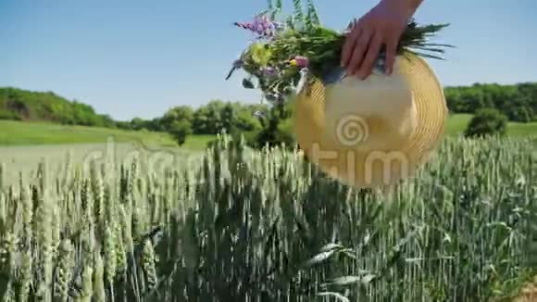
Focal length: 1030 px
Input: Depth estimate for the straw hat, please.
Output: About 7.2 feet from the camera.
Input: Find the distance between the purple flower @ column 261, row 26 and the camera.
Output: About 8.6 feet from the camera.
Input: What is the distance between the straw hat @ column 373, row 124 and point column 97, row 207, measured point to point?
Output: approx 2.0 feet
